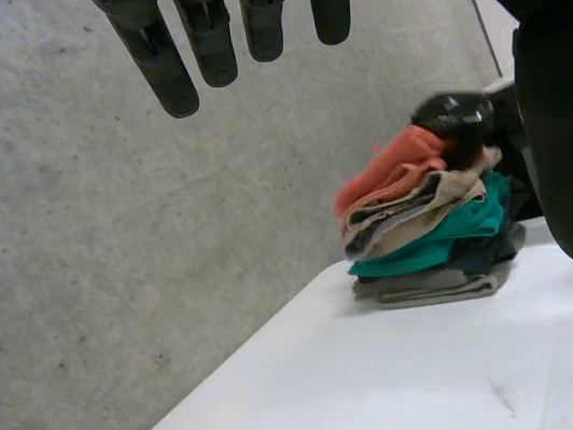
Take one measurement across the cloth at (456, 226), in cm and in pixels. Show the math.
Real size ≈ 21.8 cm
Edges: (383, 276), (508, 192)
Size in pixels = √((508 - 383)² + (276 - 192)²) = 151 px
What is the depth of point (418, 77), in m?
1.643
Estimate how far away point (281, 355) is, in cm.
65.3
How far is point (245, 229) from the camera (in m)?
0.839
